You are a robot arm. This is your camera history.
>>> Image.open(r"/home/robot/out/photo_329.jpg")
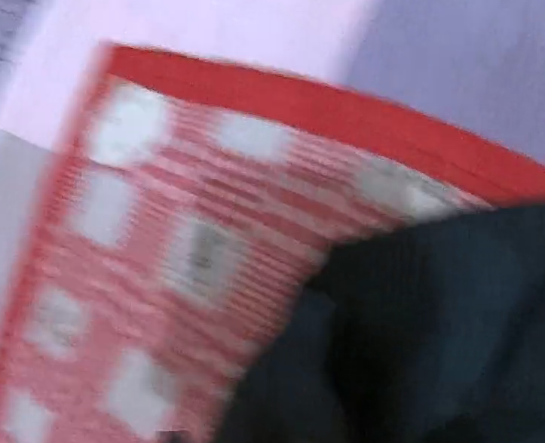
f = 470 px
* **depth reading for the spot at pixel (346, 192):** 20.9 centimetres
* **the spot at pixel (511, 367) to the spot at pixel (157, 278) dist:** 18.0 centimetres
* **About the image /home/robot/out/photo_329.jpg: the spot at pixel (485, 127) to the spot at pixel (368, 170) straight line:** 5.9 centimetres
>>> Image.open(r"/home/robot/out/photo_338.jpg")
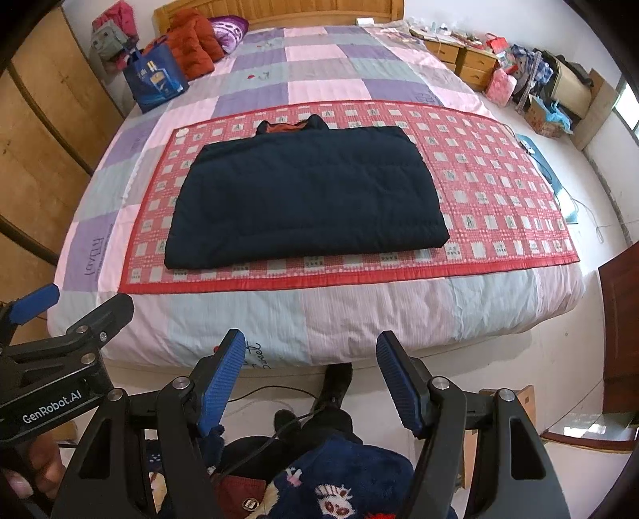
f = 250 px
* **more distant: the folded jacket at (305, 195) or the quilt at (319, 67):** The quilt
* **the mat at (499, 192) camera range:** 55.9 centimetres
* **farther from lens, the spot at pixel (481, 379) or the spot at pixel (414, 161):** The spot at pixel (481, 379)
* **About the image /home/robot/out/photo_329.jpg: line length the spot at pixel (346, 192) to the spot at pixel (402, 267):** 5.2 centimetres
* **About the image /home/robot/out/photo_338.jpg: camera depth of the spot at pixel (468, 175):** 58.0 centimetres
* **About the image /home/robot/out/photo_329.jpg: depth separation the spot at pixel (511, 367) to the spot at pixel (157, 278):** 10.6 centimetres
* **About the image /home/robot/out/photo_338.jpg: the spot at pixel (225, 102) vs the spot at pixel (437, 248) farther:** The spot at pixel (225, 102)
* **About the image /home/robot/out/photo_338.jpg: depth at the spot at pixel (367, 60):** 86.8 centimetres
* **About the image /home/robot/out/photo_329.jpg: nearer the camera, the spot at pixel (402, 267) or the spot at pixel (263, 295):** The spot at pixel (402, 267)
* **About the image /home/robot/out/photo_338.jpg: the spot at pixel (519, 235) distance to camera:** 50.4 centimetres
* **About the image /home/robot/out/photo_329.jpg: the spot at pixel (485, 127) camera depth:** 19.3 centimetres
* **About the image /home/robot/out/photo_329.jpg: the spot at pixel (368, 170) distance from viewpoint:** 20.7 centimetres
